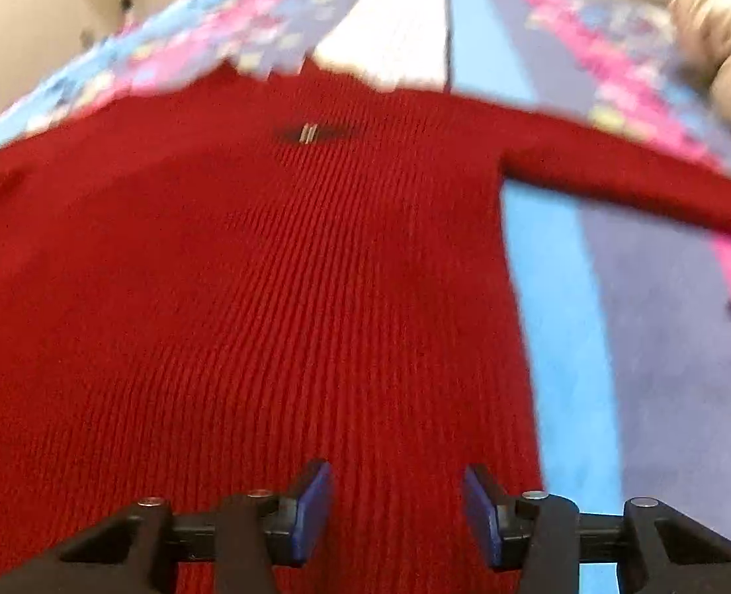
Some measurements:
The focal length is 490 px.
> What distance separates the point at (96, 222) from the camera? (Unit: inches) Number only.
13.4
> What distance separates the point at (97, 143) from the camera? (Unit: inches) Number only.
17.8
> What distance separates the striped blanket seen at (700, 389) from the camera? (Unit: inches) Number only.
9.3
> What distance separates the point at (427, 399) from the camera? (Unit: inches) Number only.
8.7
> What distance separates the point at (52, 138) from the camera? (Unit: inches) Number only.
19.5
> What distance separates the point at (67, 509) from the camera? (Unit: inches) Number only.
7.0
